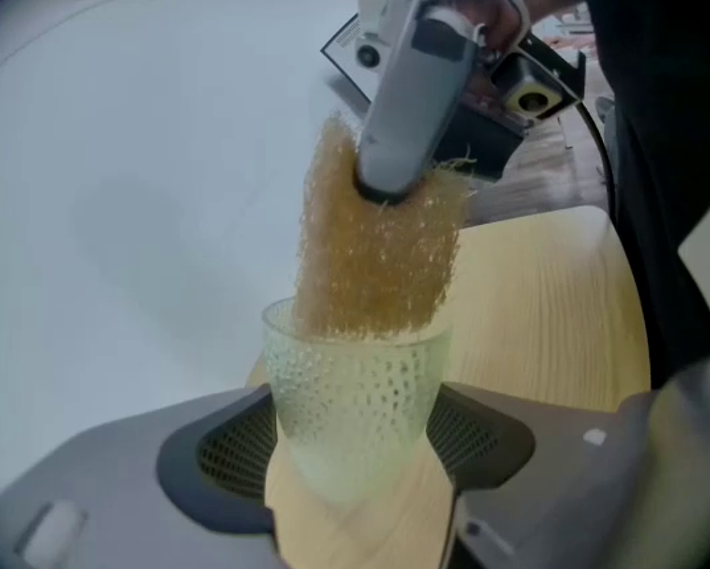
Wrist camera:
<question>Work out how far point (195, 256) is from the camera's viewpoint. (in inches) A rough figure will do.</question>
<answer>15</answer>
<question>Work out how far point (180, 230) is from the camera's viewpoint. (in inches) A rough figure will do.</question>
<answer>14</answer>
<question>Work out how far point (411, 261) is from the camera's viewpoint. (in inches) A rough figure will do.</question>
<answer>3</answer>
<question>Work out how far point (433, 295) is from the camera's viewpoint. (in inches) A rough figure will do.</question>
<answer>3</answer>
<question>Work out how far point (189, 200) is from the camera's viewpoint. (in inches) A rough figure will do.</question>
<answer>14</answer>
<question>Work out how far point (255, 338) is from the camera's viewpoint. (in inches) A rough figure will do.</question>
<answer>18</answer>
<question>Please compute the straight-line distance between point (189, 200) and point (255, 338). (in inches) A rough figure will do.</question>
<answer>15</answer>
